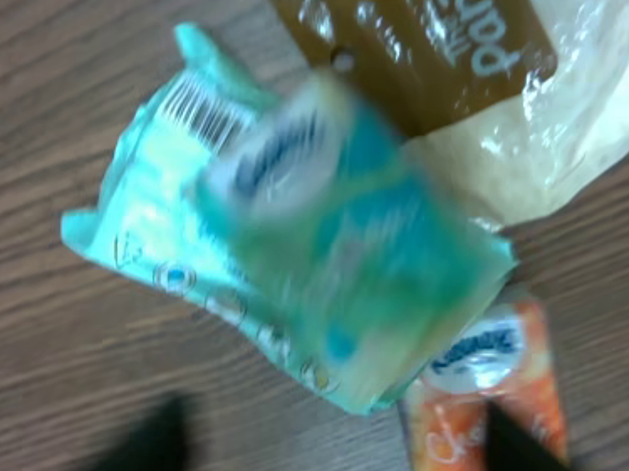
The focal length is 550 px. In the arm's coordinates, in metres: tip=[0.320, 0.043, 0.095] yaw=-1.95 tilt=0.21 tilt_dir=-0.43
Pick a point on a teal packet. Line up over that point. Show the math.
Teal packet: pixel (374, 270)
Spot straight below the gripper: (337, 334)
Gap right in the picture ≈ 0.009 m
Gap up in the picture ≈ 0.016 m
Picture right, in the arm's axes = (cos(yaw), sin(yaw)) = (cos(-1.95), sin(-1.95)) = (-0.370, -0.929)
Picture up, in the arm's axes = (-sin(yaw), cos(yaw)) = (0.929, -0.370)
Move = gap right × picture right + gap up × picture up = 0.009 × (-0.370, -0.929) + 0.016 × (0.929, -0.370) = (0.012, -0.014) m
Target = tip + move = (0.320, 0.043) + (0.012, -0.014) = (0.332, 0.029) m
Length of the move = √(0.012² + (-0.014)²) = 0.018 m
Lined up to begin with (within 0.02 m)? 0.018 < 0.02, so yes
